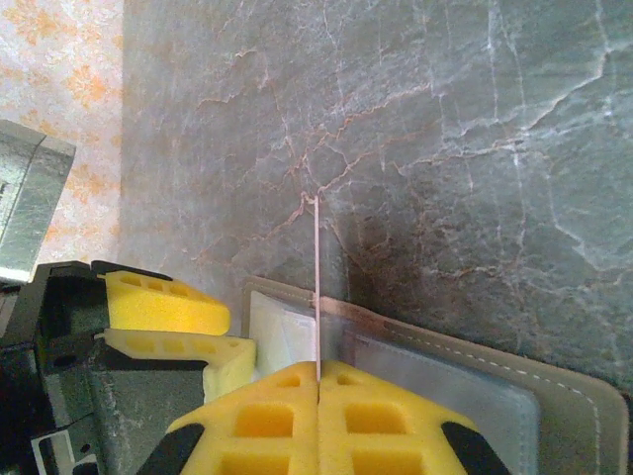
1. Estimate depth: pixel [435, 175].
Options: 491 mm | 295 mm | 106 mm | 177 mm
106 mm
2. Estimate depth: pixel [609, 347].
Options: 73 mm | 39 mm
73 mm
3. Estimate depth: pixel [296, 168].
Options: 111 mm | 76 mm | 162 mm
162 mm
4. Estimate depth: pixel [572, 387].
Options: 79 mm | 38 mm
79 mm
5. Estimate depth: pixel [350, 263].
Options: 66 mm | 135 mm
135 mm
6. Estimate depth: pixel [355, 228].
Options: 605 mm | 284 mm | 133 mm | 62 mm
133 mm
